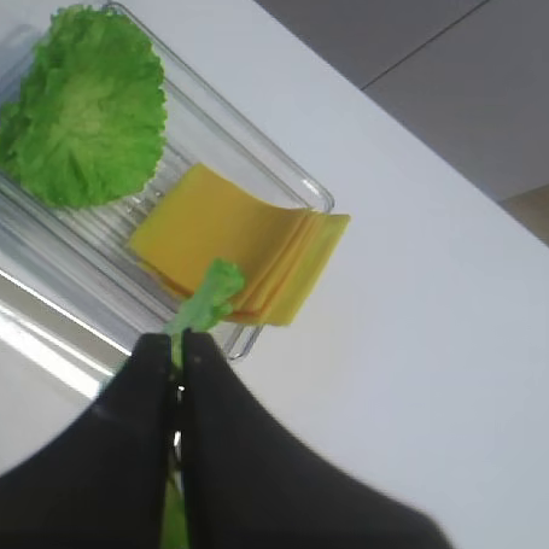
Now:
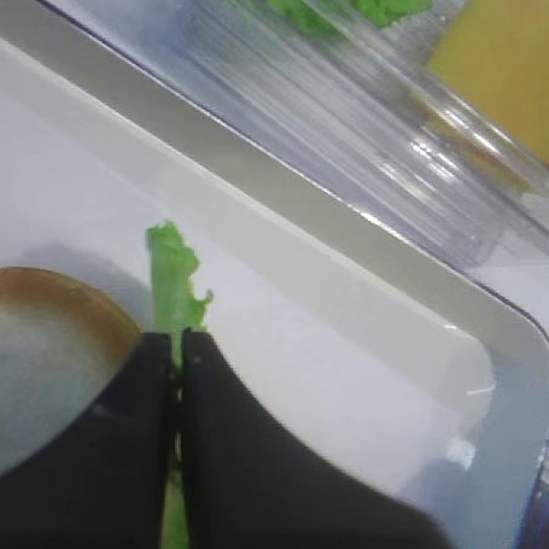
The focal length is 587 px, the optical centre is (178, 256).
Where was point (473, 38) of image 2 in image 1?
[175, 209]
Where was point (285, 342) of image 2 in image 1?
[27, 410]
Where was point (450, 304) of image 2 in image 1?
hidden
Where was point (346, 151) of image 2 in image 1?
[90, 277]
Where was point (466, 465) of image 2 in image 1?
hidden
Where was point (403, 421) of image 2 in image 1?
hidden
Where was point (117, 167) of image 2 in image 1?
out of view
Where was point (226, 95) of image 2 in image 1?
[5, 235]
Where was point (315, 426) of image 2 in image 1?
hidden
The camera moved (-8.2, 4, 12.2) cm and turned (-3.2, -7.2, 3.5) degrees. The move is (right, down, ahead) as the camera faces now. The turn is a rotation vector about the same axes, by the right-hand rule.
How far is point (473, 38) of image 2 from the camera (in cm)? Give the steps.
In image 1: (175, 209)
Lens distortion: small
Corrected for the turn = (175, 209) rotated by (3.2, 7.2, -3.5) degrees = (245, 173)
Parallax in x = 245 - 473 = -228 px
Pixels from centre = 245 - 178 = 67 px
Depth = (focal length · move right - pixels from centre · move ahead) / parallax = (587 · (-8.2) - 67 · 12.2) / (-228) = (-4813.4 - 817.4) / (-228) = -5630.8 / (-228) = 24.7 cm
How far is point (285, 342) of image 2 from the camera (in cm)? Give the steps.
In image 1: (27, 410)
Lens distortion: small
Corrected for the turn = (27, 410) rotated by (3.2, 7.2, -3.5) degrees = (113, 379)
Parallax in x = 113 - 285 = -172 px
Pixels from centre = 113 - 178 = -65 px
Depth = (focal length · move right - pixels from centre · move ahead) / parallax = (587 · (-8.2) - (-65) · 12.2) / (-172) = (-4813.4 - (-793)) / (-172) = -4020.4 / (-172) = 23.4 cm
